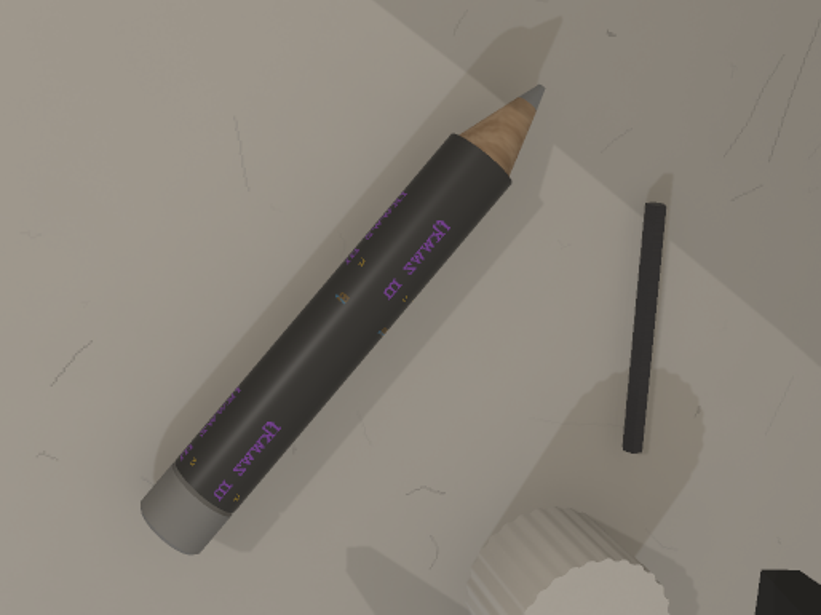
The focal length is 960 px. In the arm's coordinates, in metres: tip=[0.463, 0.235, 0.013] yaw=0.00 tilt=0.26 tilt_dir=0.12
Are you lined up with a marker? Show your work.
Marker: at (337, 328)
Going straight down, the gripper lands at: (177, 316)
Error right in the image ≈ 0.031 m
Error up in the image ≈ 0.000 m
Image right, in the arm's axes = (cos(yaw), sin(yaw)) = (cos(0.00), sin(0.00)) = (1.000, 0.000)
Image up, in the arm's axes = (-sin(yaw), cos(yaw)) = (0.000, 1.000)
Move = error right × image right + error up × image up = 0.031 × (1.000, 0.000) + 0.000 × (0.000, 1.000) = (0.031, 0.000) m
Goal = tip + move = (0.463, 0.235) + (0.031, 0.000) = (0.494, 0.235) m
Length of the move = √(0.031² + 0.000²) = 0.031 m
Lined up (within 0.02 m)? 0.031 ≥ 0.02, so no
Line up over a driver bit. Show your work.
Driver bit: at (644, 326)
Going straight down, the gripper lands at: (177, 316)
Error right in the image ≈ 0.113 m
Error up in the image ≈ -0.011 m
Image right, in the arm's axes = (cos(yaw), sin(yaw)) = (cos(0.00), sin(0.00)) = (1.000, 0.000)
Image up, in the arm's axes = (-sin(yaw), cos(yaw)) = (0.000, 1.000)
Move = error right × image right + error up × image up = 0.113 × (1.000, 0.000) + (-0.011) × (0.000, 1.000) = (0.113, -0.011) m
Goal = tip + move = (0.463, 0.235) + (0.113, -0.011) = (0.576, 0.224) m
Length of the move = √(0.113² + (-0.011)²) = 0.114 m
Lined up before the move (within 0.02 m)? 0.114 ≥ 0.02, so no
